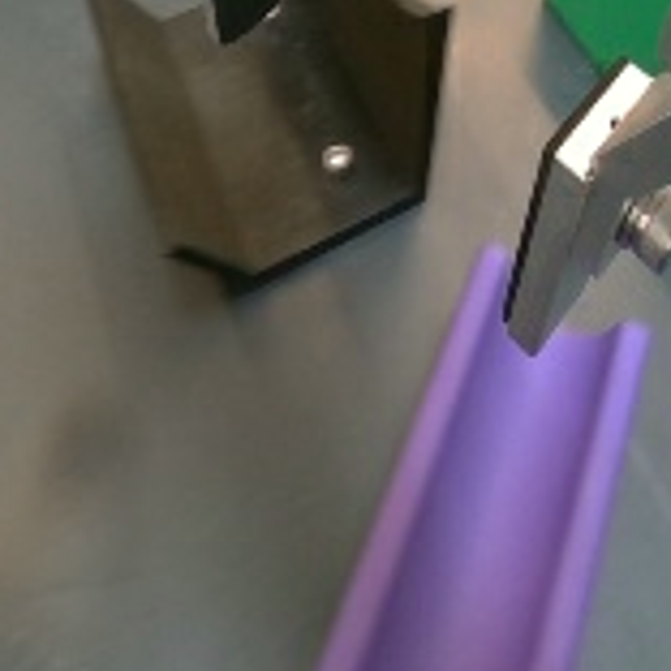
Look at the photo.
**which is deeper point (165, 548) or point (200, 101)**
point (200, 101)

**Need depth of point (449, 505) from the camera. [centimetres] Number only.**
21.1

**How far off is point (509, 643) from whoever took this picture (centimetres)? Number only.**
19.1

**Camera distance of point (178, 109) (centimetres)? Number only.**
27.4

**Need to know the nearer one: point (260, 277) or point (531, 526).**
point (531, 526)

